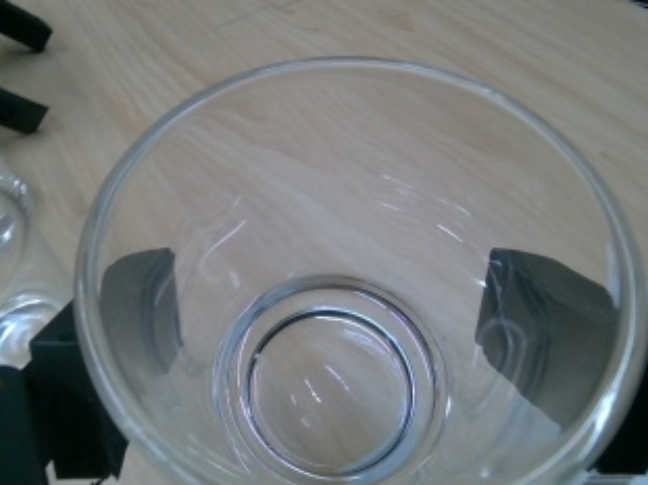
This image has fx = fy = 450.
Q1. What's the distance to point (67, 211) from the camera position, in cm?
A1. about 25.8 cm

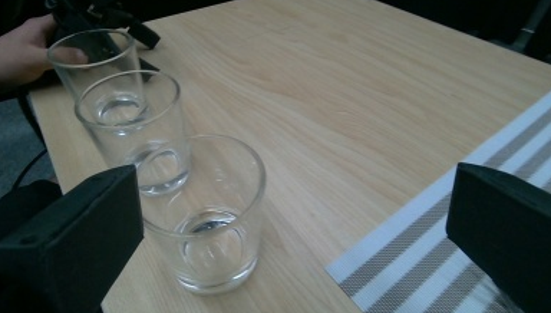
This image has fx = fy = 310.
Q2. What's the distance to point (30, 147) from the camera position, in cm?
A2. about 113.2 cm

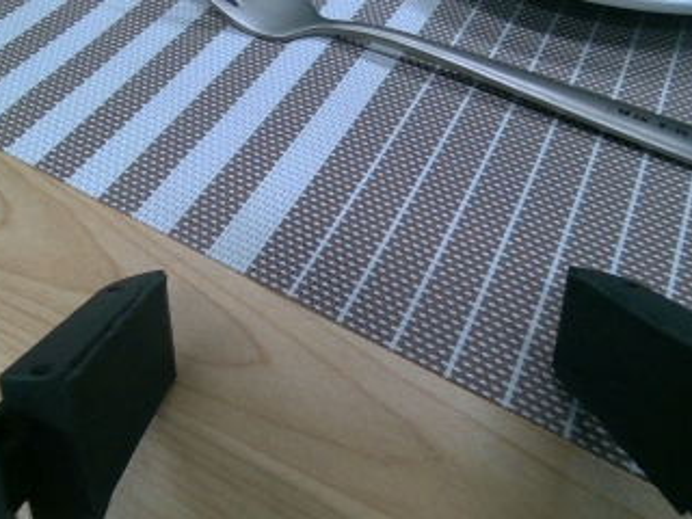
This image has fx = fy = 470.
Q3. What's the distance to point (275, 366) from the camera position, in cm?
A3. about 10.0 cm

